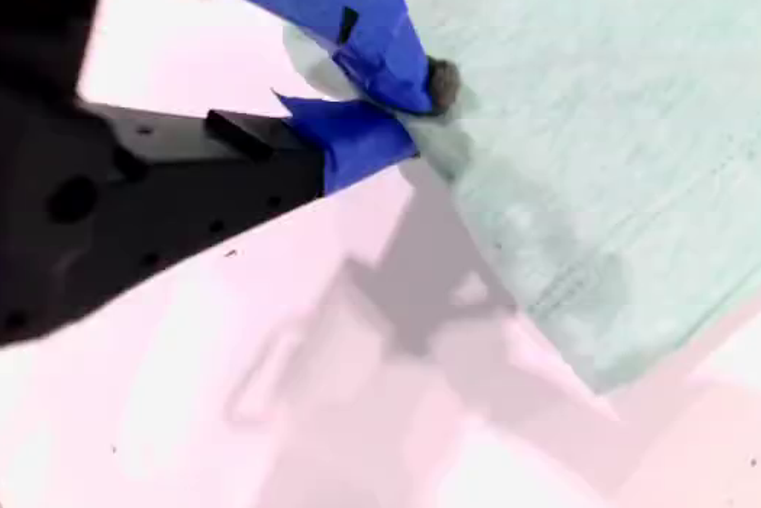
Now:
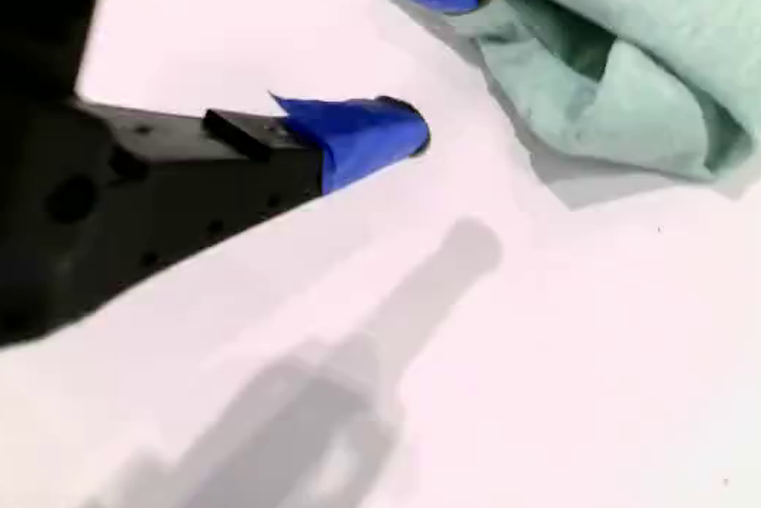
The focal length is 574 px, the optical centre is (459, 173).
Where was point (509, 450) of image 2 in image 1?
[534, 467]
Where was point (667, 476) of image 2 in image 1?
[678, 483]
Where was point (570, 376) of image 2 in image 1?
[575, 390]
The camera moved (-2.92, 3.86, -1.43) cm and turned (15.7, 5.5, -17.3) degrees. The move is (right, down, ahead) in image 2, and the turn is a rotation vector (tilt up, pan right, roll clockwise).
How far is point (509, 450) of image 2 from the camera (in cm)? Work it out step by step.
In image 1: (534, 467)
Lens distortion: small
Without the rotation = (534, 467) rotated by (-15.7, -5.5, 17.3) degrees = (352, 705)
Disparity in y = 705 - 450 = 255 px
Pixels from centre = 705 - 173 = 532 px
Depth = (focal length * move down - pixels from centre * move ahead) / disparity = (574 * 3.86 - 532 * (-1.43)) / 255 = (2215.64 - (-760.76)) / 255 = 2976.4 / 255 = 11.7 cm
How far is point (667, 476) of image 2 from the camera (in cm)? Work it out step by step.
In image 1: (678, 483)
Lens distortion: small
Without the rotation = (678, 483) rotated by (-15.7, -5.5, 17.3) degrees = (513, 773)
Disparity in y = 773 - 476 = 297 px
Pixels from centre = 773 - 173 = 600 px
Depth = (focal length * move down - pixels from centre * move ahead) / disparity = (574 * 3.86 - 600 * (-1.43)) / 297 = (2215.64 - (-858)) / 297 = 3073.64 / 297 = 10.3 cm
